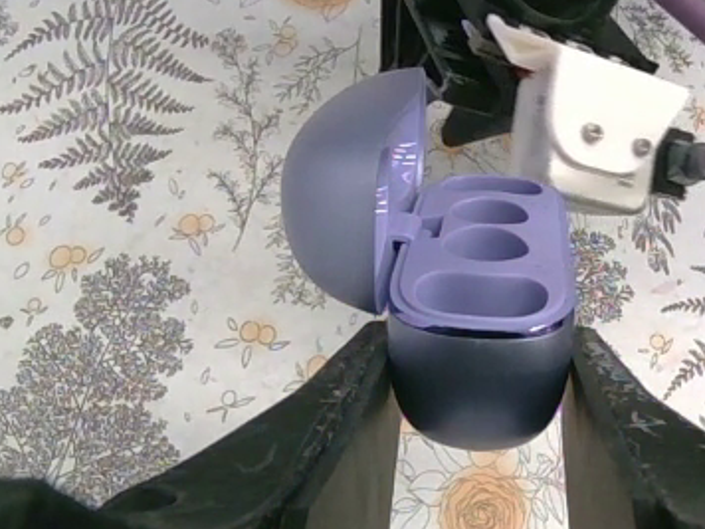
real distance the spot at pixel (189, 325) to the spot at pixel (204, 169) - 7.9 centimeters
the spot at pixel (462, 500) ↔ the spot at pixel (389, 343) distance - 27.9 centimeters
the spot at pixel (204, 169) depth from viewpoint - 43.4 centimeters
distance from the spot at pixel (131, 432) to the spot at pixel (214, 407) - 3.7 centimeters
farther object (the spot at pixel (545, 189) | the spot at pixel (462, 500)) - the spot at pixel (462, 500)
